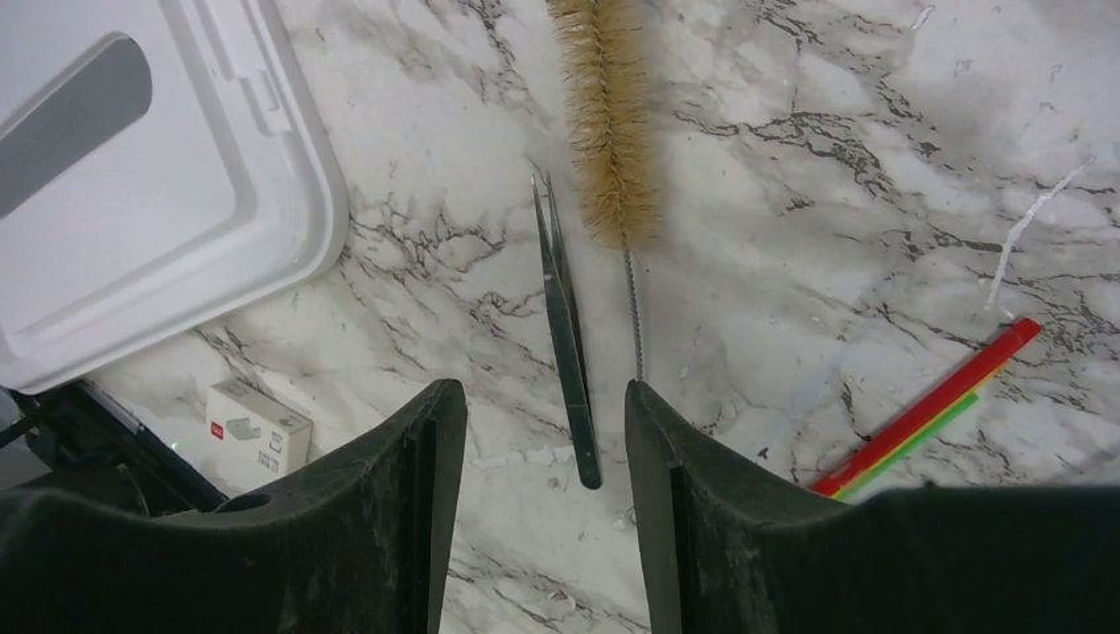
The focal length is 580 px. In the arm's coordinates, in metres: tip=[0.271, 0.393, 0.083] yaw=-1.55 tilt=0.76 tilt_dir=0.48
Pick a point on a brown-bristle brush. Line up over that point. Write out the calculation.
Brown-bristle brush: pixel (628, 175)
Where the gripper would land: (620, 336)
Gap right in the picture ≈ 0.003 m
Gap up in the picture ≈ 0.057 m
Picture right, in the arm's axes = (cos(yaw), sin(yaw)) = (cos(-1.55), sin(-1.55)) = (0.021, -1.000)
Picture up, in the arm's axes = (-sin(yaw), cos(yaw)) = (1.000, 0.021)
Move = gap right · picture right + gap up · picture up = 0.003 · (0.021, -1.000) + 0.057 · (1.000, 0.021) = (0.057, -0.002) m
Target = tip + move = (0.271, 0.393) + (0.057, -0.002) = (0.328, 0.391) m
Length of the move = √(0.057² + (-0.002)²) = 0.057 m
Already lined up (within 0.02 m)? 0.057 ≥ 0.02, so no
